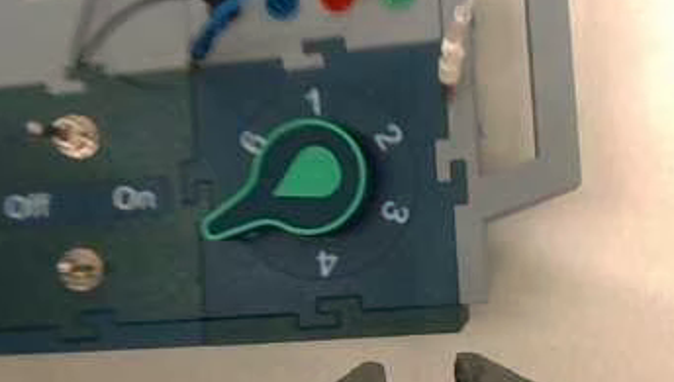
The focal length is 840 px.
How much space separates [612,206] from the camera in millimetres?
371

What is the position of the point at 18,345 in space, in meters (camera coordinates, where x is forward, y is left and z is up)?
(0.342, 0.130, -0.064)

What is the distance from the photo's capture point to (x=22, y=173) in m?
0.348

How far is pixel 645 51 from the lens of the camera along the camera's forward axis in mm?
374

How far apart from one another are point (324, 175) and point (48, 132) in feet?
0.405

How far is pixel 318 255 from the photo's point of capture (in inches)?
12.56

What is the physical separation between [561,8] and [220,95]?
0.134 m

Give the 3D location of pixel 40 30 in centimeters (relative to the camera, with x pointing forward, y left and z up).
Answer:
(35.2, 12.2, 6.6)

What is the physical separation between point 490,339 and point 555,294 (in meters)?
0.036

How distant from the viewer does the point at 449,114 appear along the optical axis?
1.030ft

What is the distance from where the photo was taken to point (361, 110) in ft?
1.052

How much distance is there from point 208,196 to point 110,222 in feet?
0.140

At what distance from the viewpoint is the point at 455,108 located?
31.4 centimetres

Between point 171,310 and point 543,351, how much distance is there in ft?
0.546

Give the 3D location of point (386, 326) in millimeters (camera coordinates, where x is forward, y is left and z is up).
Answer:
(312, -19, -51)

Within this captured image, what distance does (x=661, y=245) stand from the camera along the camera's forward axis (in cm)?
36.5

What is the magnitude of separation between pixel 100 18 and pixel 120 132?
0.048 meters

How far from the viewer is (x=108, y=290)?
336 millimetres
